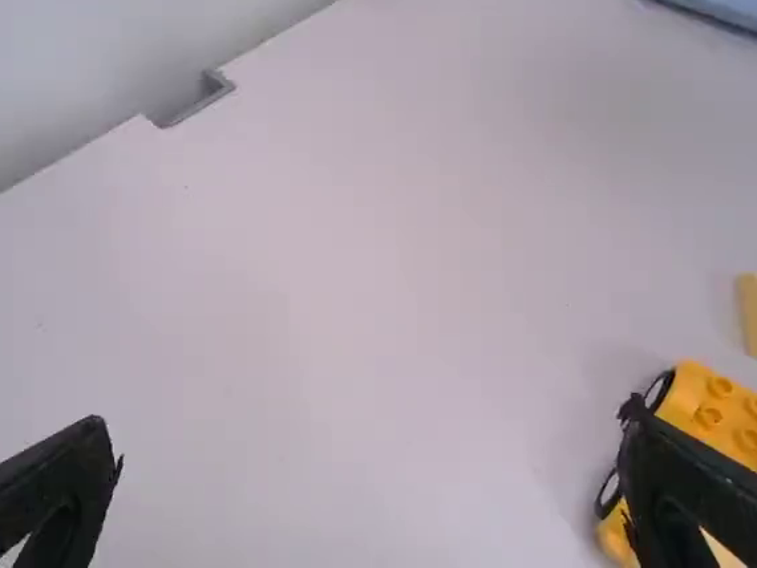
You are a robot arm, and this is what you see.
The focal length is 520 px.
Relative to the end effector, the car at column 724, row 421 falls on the right.
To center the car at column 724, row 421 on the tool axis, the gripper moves 15.3 cm right and 8.7 cm down.
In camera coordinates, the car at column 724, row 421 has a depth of 21.8 cm.
